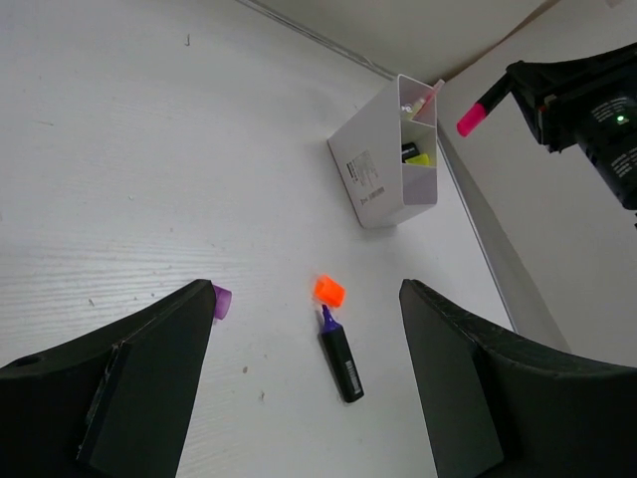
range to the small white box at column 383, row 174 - 0.49 meters
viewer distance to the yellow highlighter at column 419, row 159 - 0.53 meters
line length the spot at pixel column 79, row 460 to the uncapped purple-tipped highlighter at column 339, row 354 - 0.33 meters
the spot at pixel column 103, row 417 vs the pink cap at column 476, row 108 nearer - the spot at pixel column 103, row 417
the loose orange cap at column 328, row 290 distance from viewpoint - 0.42 meters
